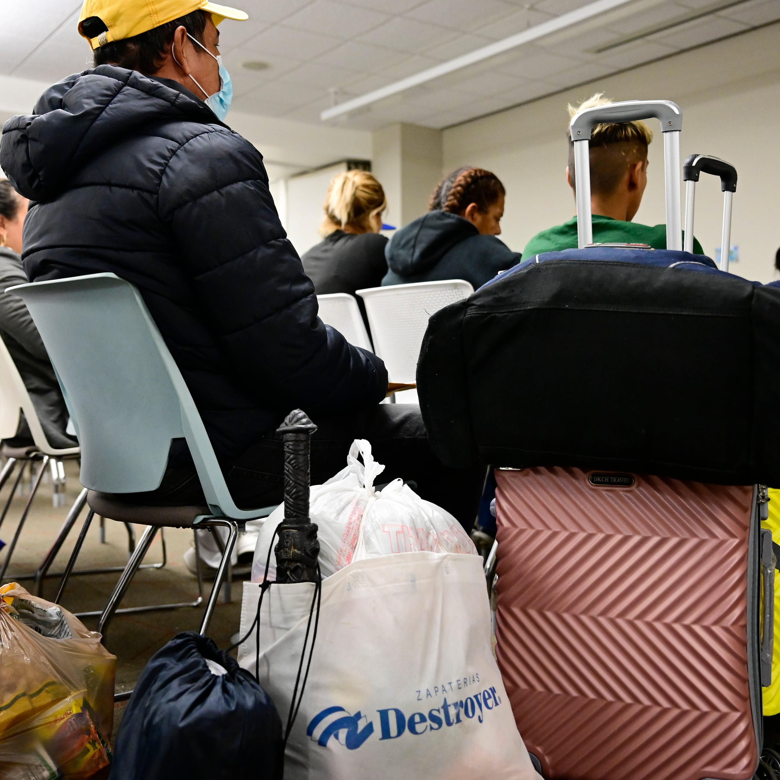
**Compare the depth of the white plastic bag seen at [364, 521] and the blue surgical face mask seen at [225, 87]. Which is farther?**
That's the blue surgical face mask.

